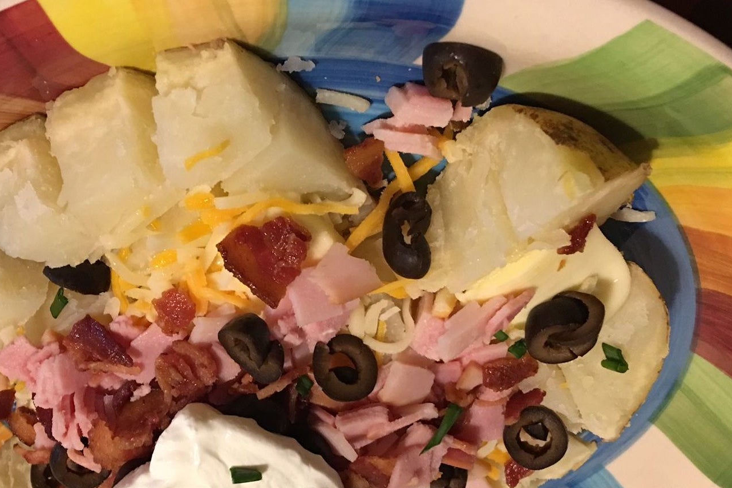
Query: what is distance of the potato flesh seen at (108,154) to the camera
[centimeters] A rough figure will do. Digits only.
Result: 23
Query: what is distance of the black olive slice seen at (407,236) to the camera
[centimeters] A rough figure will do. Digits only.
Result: 24
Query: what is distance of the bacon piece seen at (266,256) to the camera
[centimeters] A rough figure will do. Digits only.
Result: 24
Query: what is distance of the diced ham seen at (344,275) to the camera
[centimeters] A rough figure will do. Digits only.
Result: 24
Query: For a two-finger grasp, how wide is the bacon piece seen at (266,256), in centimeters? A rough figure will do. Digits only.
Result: 2
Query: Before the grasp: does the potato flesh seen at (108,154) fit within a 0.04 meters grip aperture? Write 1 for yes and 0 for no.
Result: 1
